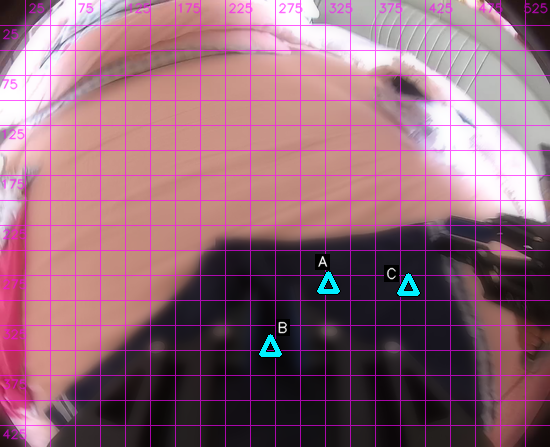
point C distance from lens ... 14.9 centimeters
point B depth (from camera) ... 11.5 centimeters
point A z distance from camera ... 14.0 centimeters
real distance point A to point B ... 5.8 centimeters
